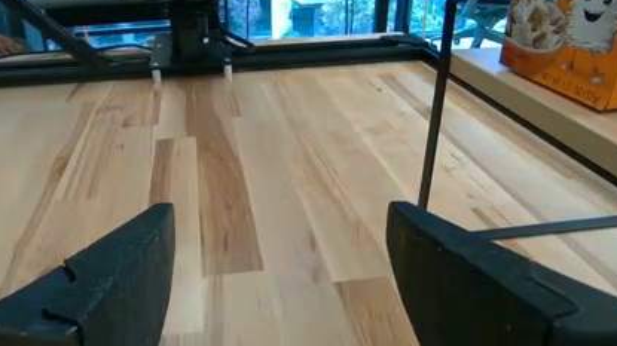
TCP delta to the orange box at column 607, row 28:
Right by 13.8 cm, up by 2.9 cm, forward by 10.2 cm.
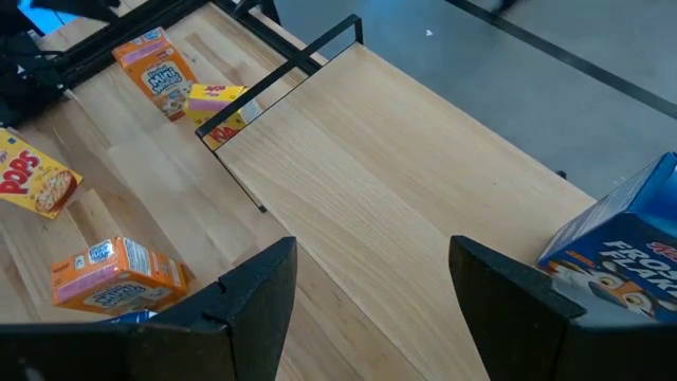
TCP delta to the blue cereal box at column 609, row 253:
Right by 12.7 cm, down by 3.7 cm, forward by 5.9 cm.
